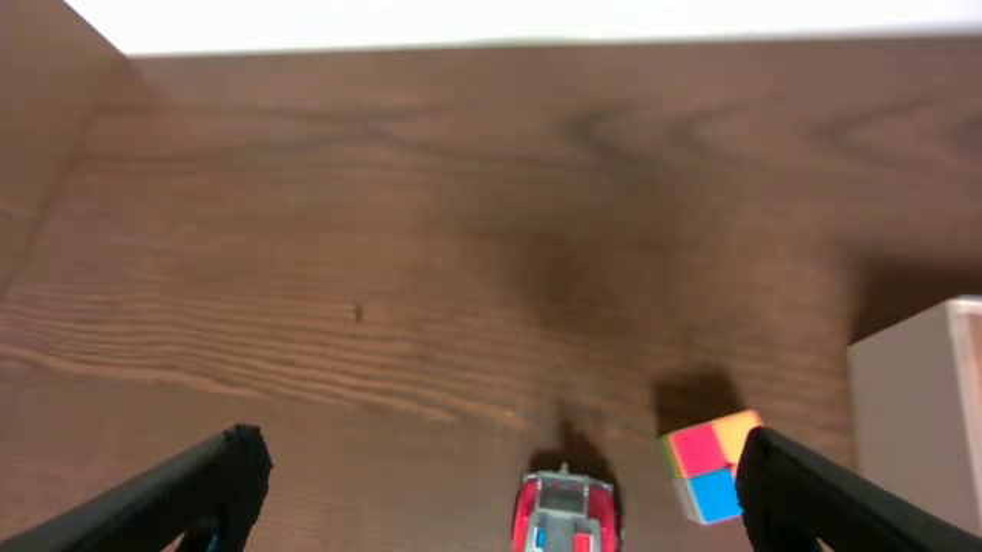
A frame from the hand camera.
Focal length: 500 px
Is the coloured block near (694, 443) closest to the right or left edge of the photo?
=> right
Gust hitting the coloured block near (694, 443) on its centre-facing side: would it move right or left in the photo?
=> right
